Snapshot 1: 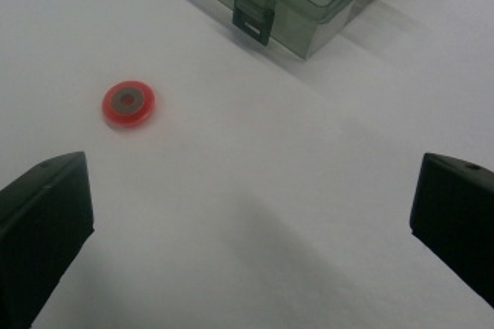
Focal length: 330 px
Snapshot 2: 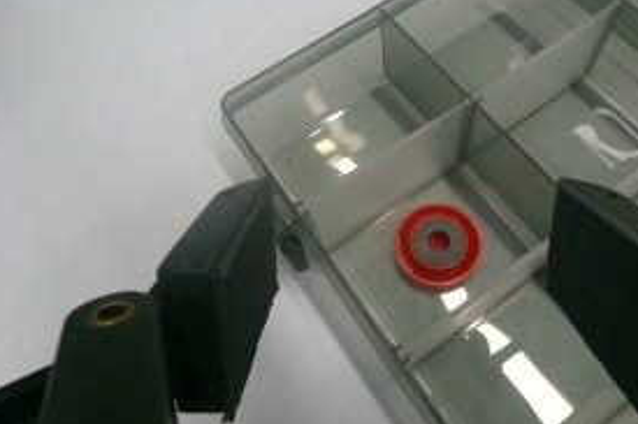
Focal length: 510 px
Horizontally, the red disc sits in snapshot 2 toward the right.
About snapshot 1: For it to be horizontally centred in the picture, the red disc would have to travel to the right.
